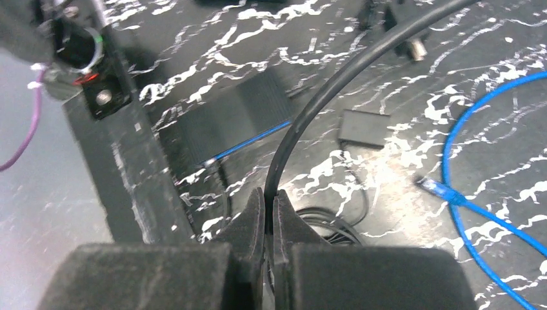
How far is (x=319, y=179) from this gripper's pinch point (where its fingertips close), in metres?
0.188

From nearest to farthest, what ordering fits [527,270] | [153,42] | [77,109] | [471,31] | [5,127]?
[527,270]
[471,31]
[153,42]
[77,109]
[5,127]

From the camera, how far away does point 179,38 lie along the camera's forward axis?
1.251 feet

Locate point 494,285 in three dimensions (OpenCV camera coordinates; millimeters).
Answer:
(223, 129, 280)

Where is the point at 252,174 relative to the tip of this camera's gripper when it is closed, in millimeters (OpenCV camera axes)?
(-19, 3, 198)

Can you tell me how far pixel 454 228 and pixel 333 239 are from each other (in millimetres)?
126

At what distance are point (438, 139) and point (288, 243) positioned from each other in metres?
0.284

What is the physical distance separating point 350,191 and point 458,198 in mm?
105

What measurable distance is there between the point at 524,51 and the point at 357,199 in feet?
0.745

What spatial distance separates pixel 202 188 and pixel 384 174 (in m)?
0.223

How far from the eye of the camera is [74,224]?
40.9 cm

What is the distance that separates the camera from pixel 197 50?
1.226 ft

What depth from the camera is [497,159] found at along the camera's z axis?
0.933 ft

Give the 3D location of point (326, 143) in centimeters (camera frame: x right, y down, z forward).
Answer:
(6.1, -1.7, 32.7)

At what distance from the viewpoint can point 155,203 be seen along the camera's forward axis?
0.381 meters

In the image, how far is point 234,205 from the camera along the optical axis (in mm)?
351

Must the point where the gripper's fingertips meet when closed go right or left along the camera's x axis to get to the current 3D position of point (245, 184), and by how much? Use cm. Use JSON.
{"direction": "left", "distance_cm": 2.8}

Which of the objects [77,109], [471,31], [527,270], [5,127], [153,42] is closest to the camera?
[527,270]

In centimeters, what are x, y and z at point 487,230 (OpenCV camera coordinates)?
(21.9, 7.4, 28.3)

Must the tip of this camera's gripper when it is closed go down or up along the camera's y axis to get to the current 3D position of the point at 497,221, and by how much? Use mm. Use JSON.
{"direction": "down", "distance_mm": 45}

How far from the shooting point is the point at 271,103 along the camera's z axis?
0.318 meters

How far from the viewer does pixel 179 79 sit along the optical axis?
1.240ft

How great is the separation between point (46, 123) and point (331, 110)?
1.430 ft

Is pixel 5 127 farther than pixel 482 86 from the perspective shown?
Yes

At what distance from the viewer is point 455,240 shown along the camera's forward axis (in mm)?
290

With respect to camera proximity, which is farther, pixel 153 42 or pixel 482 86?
pixel 153 42
